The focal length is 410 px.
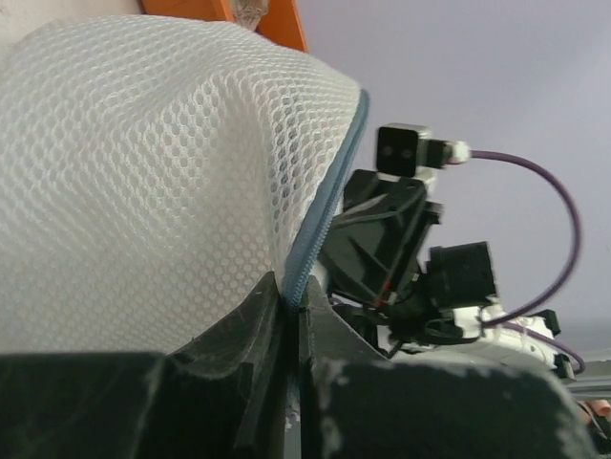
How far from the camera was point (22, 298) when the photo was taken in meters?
0.151

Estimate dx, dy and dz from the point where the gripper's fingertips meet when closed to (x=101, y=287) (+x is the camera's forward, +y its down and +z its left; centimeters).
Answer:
(0.5, 0.3, 7.2)

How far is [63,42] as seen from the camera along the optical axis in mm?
157

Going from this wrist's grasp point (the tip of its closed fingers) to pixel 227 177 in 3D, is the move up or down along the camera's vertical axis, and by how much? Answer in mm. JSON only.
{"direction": "up", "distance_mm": 38}

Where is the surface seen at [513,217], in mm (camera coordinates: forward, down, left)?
(754, -22, -381)

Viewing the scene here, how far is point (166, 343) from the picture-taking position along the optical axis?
15.9 centimetres

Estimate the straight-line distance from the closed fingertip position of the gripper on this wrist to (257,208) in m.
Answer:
0.030

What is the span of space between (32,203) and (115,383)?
144 millimetres

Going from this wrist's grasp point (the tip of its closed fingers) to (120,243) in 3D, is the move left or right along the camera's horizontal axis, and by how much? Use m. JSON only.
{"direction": "left", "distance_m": 0.063}

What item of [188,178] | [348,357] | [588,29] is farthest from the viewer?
[588,29]

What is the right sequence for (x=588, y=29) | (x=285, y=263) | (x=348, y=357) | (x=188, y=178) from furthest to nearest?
(x=588, y=29) → (x=188, y=178) → (x=285, y=263) → (x=348, y=357)

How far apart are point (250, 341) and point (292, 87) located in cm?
9.6

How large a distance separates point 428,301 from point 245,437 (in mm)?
346

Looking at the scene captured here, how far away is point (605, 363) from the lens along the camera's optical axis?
802 mm

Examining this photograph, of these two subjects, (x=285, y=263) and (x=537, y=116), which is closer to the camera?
(x=285, y=263)

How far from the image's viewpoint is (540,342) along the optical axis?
19.46 inches

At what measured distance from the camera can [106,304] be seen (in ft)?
0.511

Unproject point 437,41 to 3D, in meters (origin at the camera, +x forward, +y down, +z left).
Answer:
(0.715, -0.325, -0.229)

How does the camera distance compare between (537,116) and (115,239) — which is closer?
(115,239)

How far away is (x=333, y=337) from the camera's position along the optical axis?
0.086 metres

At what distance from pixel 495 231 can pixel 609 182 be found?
20.0 centimetres

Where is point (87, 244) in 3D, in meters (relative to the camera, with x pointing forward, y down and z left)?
(0.151, 0.005, 0.080)

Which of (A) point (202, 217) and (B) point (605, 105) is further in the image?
(B) point (605, 105)

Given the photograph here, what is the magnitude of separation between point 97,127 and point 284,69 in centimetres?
7.2

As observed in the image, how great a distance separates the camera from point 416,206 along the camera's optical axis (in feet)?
1.019

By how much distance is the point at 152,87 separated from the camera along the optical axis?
155 mm

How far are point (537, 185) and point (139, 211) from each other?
0.752 metres
